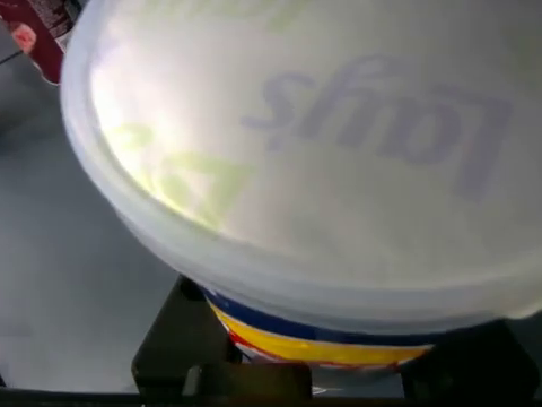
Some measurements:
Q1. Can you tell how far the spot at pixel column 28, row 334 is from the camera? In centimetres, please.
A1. About 23 cm

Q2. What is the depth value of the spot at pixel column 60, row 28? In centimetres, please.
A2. About 31 cm

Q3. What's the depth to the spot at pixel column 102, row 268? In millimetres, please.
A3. About 253 mm

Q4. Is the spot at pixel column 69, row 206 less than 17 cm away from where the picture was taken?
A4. No

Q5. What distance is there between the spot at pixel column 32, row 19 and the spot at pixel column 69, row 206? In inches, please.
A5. About 6 in

